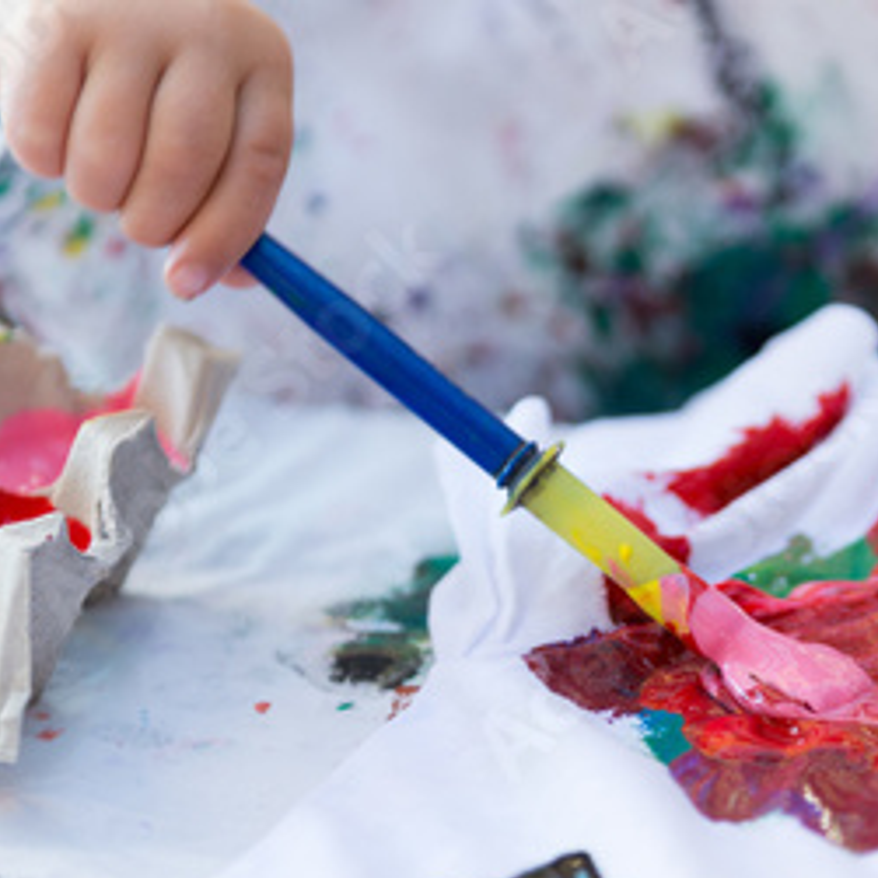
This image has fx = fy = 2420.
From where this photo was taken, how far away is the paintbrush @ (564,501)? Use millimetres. Its depth is about 404 millimetres.
